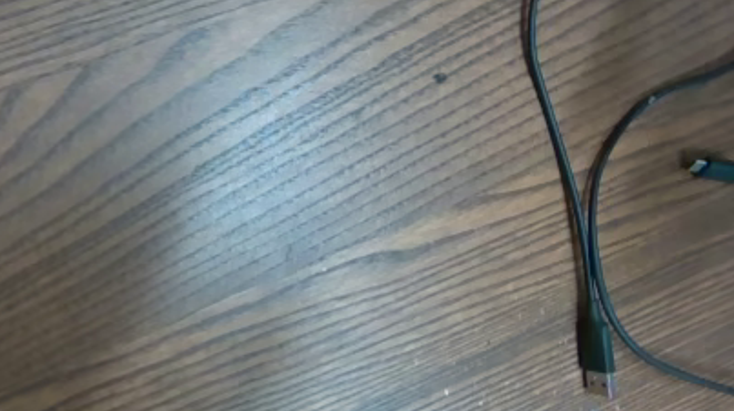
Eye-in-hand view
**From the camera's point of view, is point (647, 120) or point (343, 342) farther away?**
point (647, 120)

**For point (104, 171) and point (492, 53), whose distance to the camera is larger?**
point (492, 53)

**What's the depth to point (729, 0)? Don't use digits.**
thirty-five centimetres

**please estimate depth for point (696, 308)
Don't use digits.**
thirty-four centimetres

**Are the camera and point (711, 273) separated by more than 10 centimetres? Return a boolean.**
true

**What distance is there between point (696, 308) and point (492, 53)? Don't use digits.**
eighteen centimetres

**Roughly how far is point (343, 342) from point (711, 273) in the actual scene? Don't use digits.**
twenty-one centimetres

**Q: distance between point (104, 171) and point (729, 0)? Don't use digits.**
thirty-four centimetres

